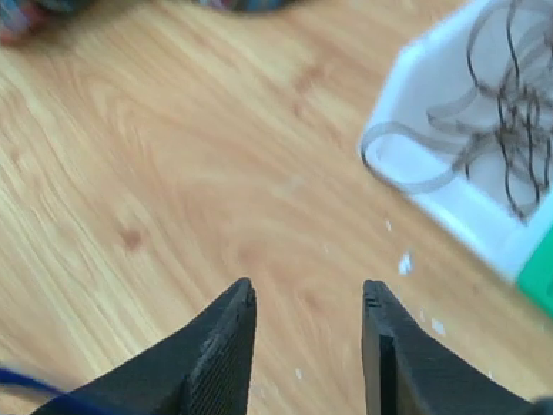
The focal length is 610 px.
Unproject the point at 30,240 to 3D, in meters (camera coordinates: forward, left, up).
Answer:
(0.418, 0.160, -0.022)

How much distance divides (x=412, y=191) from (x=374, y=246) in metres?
0.046

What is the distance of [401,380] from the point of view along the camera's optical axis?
0.084 meters

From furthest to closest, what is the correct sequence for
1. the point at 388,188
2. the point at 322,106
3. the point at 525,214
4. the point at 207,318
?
the point at 322,106
the point at 388,188
the point at 525,214
the point at 207,318

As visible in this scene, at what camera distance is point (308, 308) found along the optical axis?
13.65 inches

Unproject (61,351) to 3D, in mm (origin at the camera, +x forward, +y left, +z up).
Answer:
(367, 123, -84)

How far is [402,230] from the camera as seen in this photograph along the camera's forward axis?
0.361m

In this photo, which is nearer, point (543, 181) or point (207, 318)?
point (207, 318)

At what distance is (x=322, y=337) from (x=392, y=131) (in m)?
0.121

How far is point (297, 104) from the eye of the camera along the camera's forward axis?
0.435 metres

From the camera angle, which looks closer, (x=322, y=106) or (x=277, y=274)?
(x=277, y=274)

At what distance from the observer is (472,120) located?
1.219 feet

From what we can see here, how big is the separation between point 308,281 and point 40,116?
25.9 centimetres

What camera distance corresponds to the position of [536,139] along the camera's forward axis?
0.369m

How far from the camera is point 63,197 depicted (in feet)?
1.421

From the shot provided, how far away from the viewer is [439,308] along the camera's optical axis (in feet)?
1.079

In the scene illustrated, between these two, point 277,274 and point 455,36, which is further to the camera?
point 277,274

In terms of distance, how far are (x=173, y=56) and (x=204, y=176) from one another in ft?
0.411

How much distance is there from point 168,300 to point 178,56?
21.0 cm

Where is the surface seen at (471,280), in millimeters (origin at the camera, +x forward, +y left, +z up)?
(334, -109, -41)

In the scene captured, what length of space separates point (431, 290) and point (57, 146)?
0.947 ft

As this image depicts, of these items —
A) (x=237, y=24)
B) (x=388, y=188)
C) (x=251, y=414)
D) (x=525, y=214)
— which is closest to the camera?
(x=251, y=414)

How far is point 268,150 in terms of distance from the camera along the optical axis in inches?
16.41
